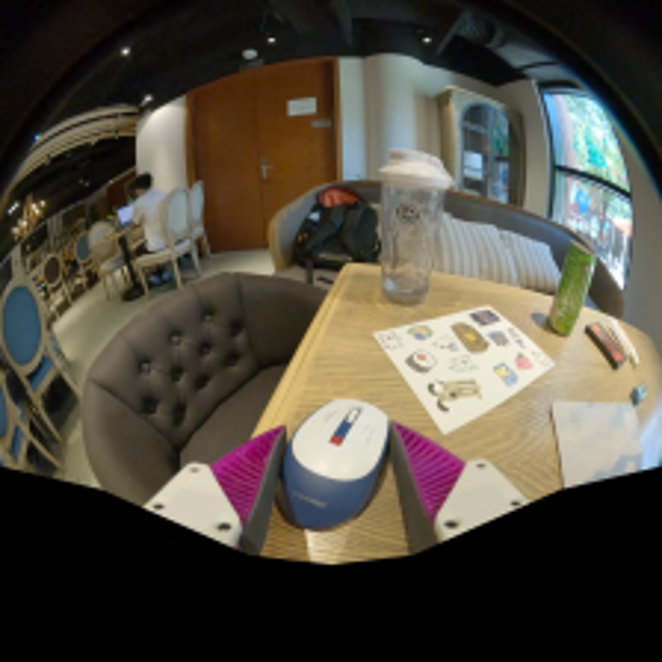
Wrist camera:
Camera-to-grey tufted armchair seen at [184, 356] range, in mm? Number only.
499
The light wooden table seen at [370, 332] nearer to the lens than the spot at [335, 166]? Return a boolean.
True
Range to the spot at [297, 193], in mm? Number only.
2606
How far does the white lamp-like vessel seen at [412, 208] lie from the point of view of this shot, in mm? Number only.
281
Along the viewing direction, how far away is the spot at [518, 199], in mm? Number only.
1802
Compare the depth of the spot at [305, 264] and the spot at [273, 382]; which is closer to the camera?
spot at [273, 382]
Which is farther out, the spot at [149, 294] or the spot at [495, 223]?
spot at [149, 294]
